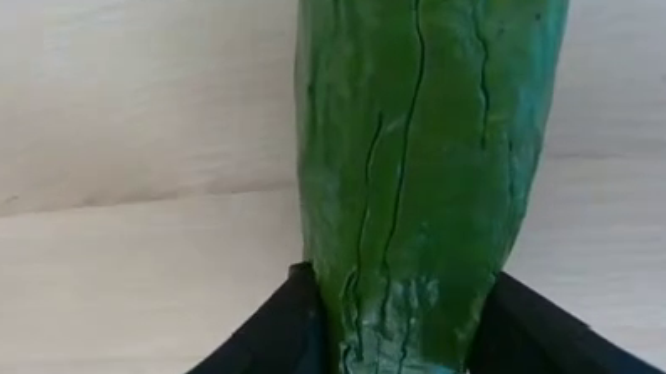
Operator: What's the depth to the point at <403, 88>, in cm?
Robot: 7.1 cm
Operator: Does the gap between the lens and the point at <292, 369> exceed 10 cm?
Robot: No
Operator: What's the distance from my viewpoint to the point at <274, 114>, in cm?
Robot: 10.3 cm
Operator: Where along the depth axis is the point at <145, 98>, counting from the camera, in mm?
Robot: 105 mm
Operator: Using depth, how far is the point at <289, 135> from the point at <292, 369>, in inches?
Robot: 2.1 in
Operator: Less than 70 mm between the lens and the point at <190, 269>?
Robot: No
